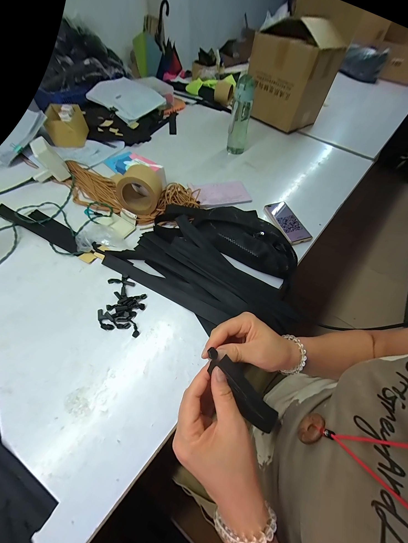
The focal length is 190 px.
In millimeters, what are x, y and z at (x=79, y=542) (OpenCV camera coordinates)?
(-162, 355, 229)

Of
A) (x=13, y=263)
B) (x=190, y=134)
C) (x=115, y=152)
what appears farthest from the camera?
(x=190, y=134)

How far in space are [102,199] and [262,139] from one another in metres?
0.772

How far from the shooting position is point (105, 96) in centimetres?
82.1

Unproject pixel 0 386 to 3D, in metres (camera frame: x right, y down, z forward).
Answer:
(-0.350, 0.202, 0.324)

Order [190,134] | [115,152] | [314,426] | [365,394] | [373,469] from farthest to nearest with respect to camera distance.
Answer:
[190,134] → [115,152] → [314,426] → [365,394] → [373,469]

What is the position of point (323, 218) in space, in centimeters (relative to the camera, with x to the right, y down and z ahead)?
(68.2, -29.0, 107.2)

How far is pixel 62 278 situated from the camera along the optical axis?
45.0 cm

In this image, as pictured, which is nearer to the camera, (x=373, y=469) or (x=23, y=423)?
(x=373, y=469)

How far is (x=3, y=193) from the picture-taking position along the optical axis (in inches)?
22.72

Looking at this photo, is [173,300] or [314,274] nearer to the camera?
[173,300]

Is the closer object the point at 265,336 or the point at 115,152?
the point at 265,336

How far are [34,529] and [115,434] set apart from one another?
12.5 centimetres

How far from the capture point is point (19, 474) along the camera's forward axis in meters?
0.262

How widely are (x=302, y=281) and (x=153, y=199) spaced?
1.791 metres

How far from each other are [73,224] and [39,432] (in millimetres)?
464

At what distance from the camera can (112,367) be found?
347 mm

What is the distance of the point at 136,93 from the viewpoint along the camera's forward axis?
824 mm

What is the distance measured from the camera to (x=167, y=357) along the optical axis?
36.0 centimetres

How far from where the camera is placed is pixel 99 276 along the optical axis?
17.88 inches

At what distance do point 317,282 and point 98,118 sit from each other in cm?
200.1

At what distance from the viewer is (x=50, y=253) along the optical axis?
47.8cm

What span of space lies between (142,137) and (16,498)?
99.8cm
